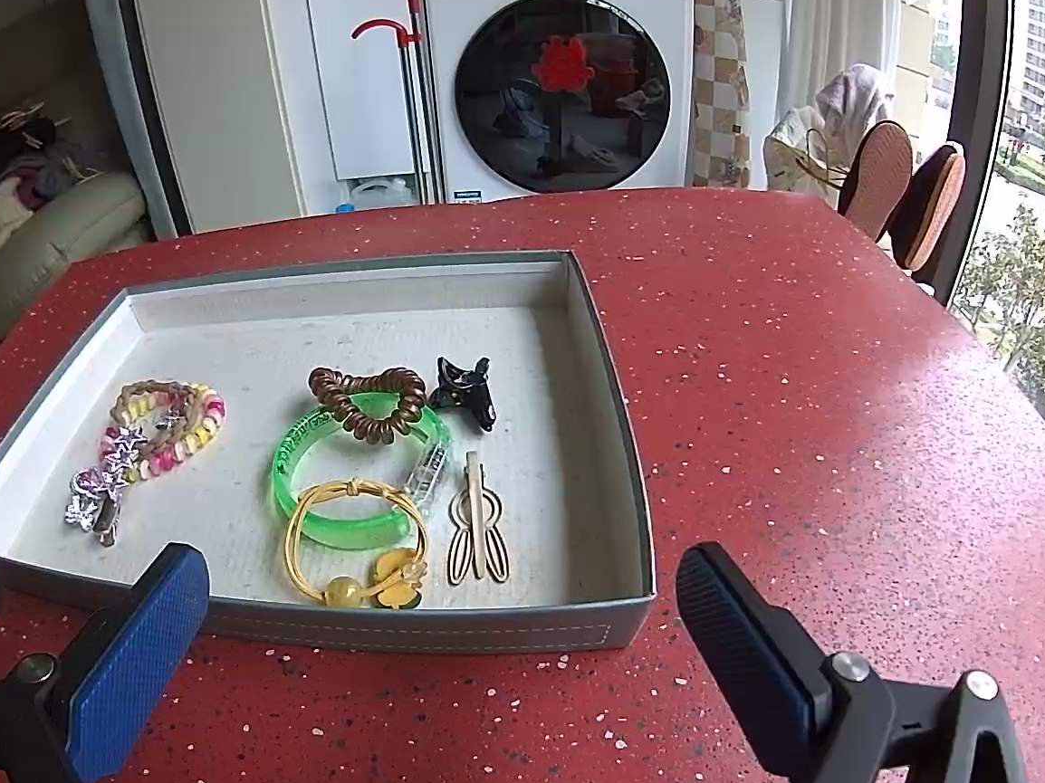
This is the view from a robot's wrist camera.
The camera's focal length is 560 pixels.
Q1. Would a 7cm slot accommodate the brown spiral hair coil widthwise?
(A) Yes
(B) No
A1. A

Q2. How far is it from the shallow white tray seen at 558,456 over to the brown spiral hair coil seen at 331,386?
(A) 10.1cm
(B) 5.5cm
A2. A

Q3. How far is the brown spiral hair coil from me, looking through this camera?
(A) 11.5cm
(B) 49.1cm
(C) 23.7cm
A3. C

